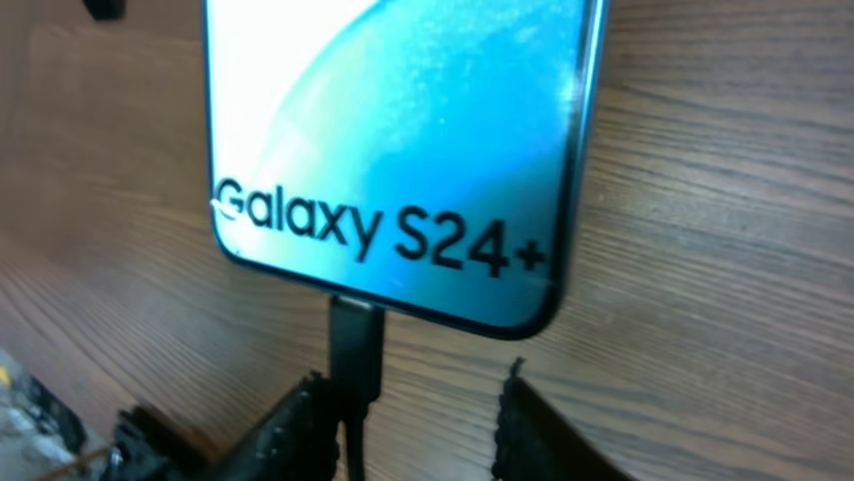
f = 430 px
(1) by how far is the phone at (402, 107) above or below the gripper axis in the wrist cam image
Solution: 6.2cm up
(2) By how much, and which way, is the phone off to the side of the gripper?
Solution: 0.3cm to the left
